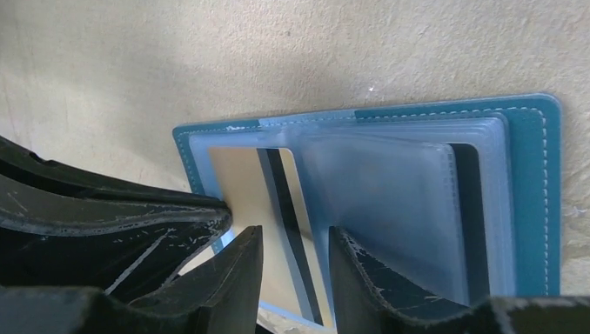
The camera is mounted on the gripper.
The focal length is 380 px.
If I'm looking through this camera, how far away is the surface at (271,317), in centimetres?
21.6
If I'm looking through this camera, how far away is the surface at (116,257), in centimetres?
14.1
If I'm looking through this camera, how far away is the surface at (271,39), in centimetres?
13.9
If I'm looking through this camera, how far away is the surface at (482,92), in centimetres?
10.7
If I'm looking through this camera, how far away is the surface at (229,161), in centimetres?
16.9
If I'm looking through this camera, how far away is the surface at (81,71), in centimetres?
21.9
